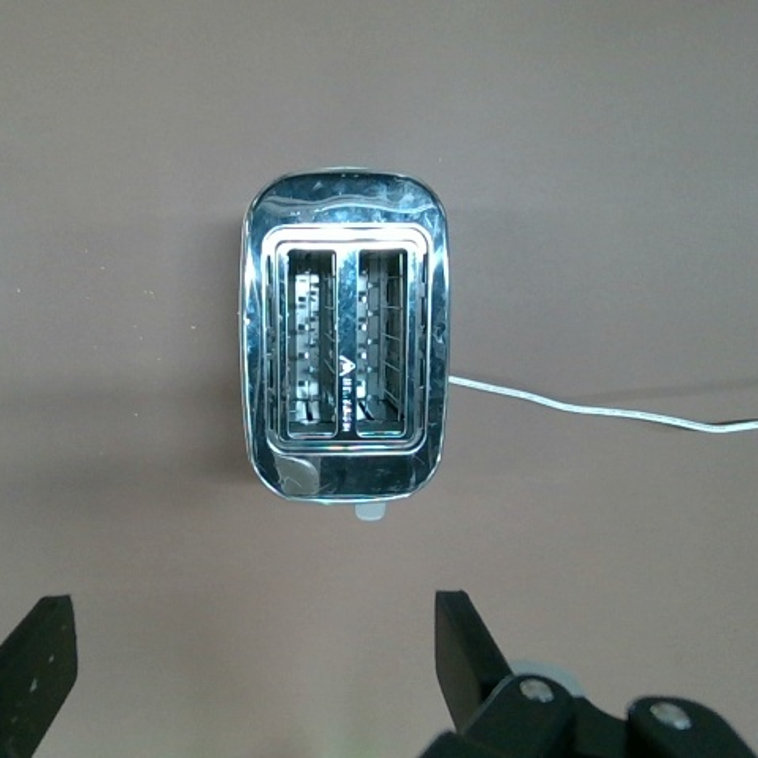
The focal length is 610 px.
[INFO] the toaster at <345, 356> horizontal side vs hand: right
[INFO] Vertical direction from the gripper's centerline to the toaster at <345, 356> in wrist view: up
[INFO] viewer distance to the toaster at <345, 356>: 18.0in
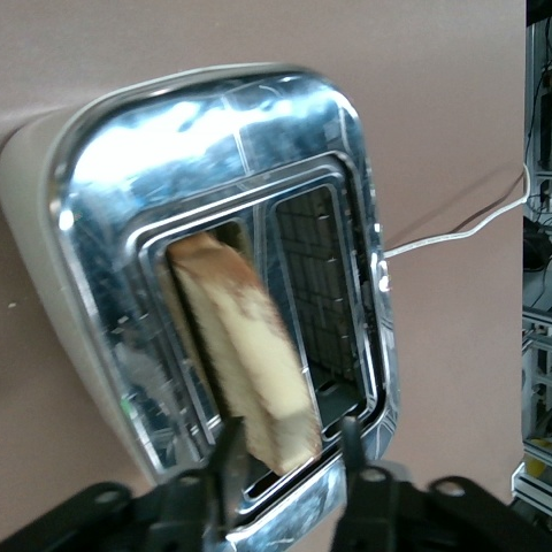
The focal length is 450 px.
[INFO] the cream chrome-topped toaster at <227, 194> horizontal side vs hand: left
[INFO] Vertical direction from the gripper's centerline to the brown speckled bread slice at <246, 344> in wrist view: up
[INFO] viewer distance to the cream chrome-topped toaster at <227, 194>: 6.9in
